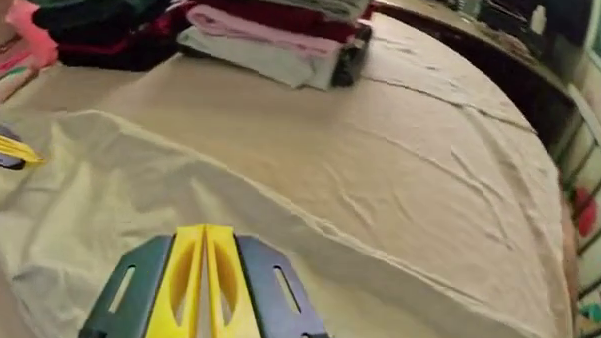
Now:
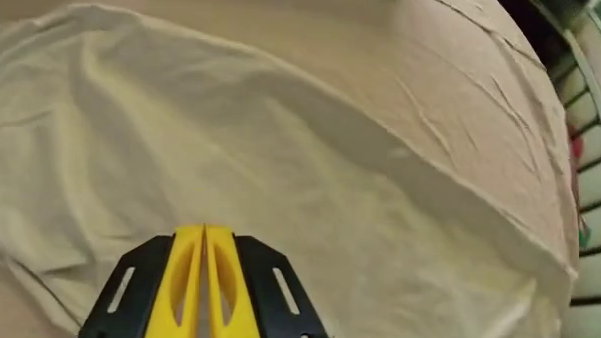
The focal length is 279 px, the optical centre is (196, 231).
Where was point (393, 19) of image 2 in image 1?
[341, 111]
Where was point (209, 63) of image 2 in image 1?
[159, 160]
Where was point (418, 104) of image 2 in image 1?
[344, 185]
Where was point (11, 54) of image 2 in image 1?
[47, 138]
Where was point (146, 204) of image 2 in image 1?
[98, 251]
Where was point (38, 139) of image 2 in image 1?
[48, 200]
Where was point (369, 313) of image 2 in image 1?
out of view
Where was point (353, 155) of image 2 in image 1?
[255, 228]
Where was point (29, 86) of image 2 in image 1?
[52, 164]
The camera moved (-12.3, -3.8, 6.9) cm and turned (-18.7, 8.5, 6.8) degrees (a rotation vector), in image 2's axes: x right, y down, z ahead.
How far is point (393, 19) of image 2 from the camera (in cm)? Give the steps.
In image 1: (341, 111)
Lens distortion: too large to triangulate
Depth ≈ 26.1 cm
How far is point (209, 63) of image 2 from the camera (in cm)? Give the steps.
In image 1: (159, 160)
Lens distortion: too large to triangulate
Depth ≈ 21.9 cm
